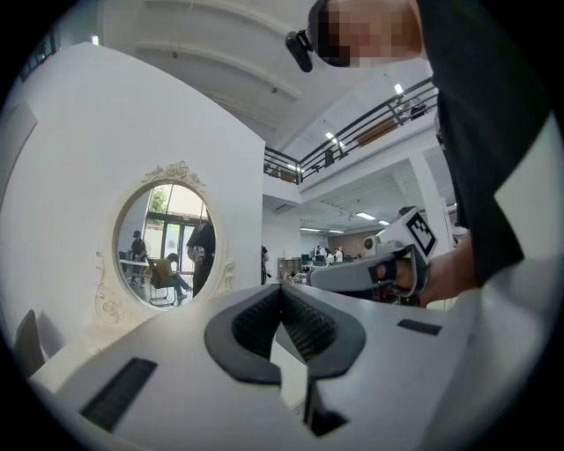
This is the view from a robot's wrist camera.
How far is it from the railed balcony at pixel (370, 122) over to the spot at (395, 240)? 339.7 centimetres
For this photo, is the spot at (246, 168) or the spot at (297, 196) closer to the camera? The spot at (246, 168)
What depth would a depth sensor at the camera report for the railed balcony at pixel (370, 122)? 210.9 centimetres
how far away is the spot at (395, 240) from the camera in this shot 15.3 centimetres
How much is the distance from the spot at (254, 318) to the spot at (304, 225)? 484.3 centimetres
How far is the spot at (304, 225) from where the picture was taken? 484.0 centimetres
